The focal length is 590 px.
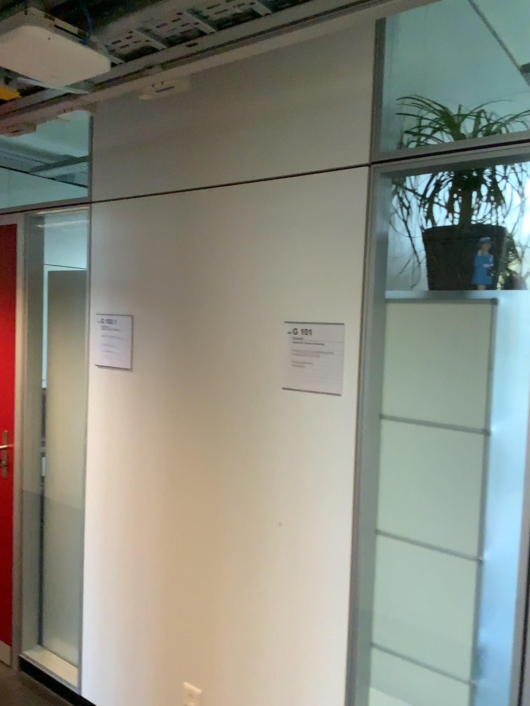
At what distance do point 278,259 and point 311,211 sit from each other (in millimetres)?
182

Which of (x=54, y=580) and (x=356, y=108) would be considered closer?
(x=356, y=108)

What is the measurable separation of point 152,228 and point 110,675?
1.79 meters

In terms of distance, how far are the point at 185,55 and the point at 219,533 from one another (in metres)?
1.47

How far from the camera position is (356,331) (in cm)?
171

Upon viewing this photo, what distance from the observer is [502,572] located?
1.58 m

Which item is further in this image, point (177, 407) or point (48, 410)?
point (48, 410)

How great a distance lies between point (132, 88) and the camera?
162cm

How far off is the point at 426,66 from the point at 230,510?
5.58ft

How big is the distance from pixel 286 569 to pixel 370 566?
26 centimetres

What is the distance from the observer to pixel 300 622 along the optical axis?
186 cm

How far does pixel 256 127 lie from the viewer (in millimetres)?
1902

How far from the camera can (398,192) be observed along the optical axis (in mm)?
1924

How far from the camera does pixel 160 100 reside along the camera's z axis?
2120 millimetres

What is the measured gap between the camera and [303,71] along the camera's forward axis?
179 centimetres

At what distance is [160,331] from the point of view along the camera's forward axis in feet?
7.18

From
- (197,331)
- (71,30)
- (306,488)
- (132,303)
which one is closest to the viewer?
(71,30)

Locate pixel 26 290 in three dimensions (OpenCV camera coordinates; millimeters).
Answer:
(-1105, -292, 2746)

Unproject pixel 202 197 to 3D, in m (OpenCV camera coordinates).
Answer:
(-0.22, -0.54, 2.05)

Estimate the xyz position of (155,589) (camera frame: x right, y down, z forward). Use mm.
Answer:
(-412, 887, 2239)

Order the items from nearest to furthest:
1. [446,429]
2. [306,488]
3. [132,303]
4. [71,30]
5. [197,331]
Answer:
[71,30]
[446,429]
[306,488]
[197,331]
[132,303]

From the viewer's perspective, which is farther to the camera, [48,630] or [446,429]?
[48,630]

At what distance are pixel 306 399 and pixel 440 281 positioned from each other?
54 centimetres
